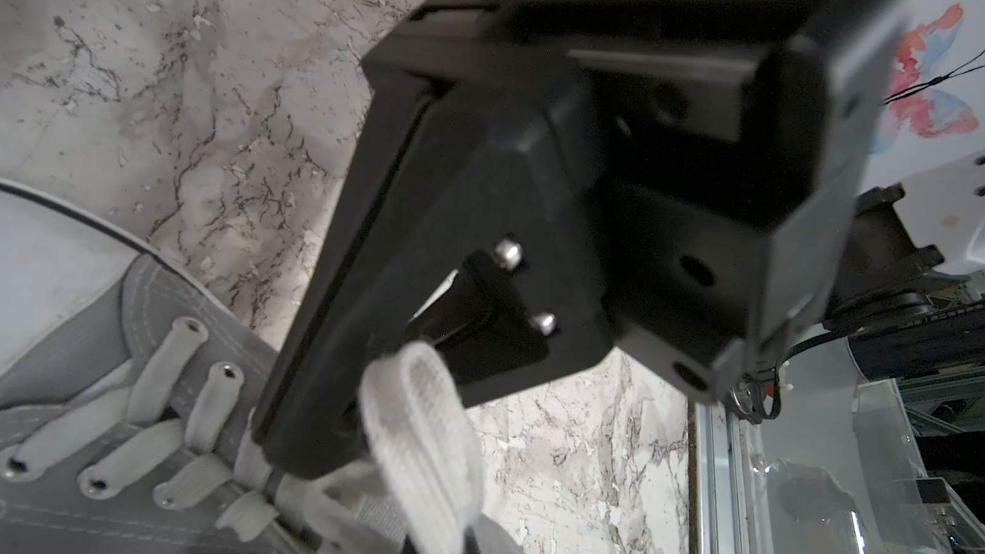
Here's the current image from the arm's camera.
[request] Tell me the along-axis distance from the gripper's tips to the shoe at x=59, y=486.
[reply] 1.0 centimeters
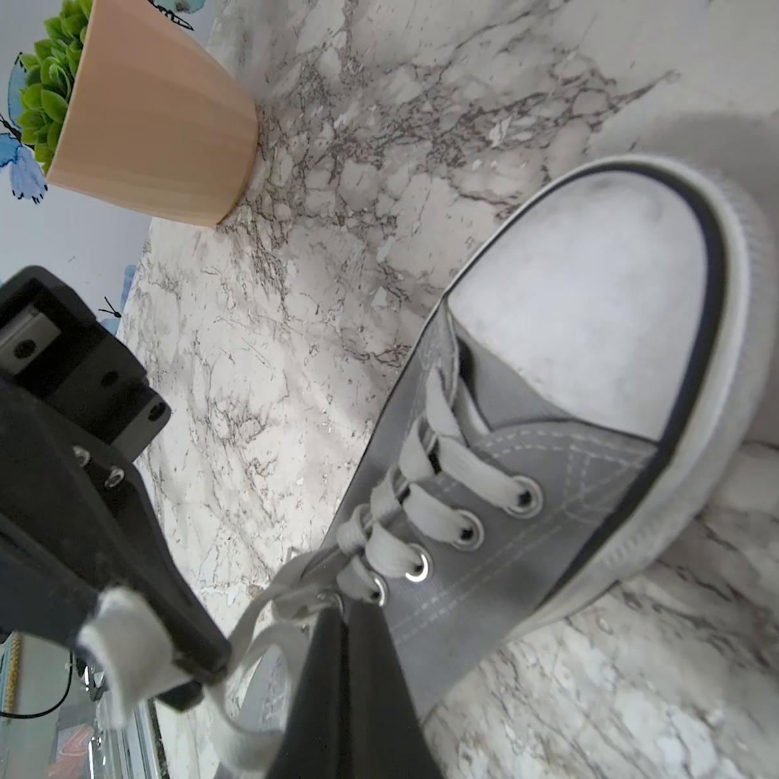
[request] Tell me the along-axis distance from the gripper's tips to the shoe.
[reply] 2.2 centimeters
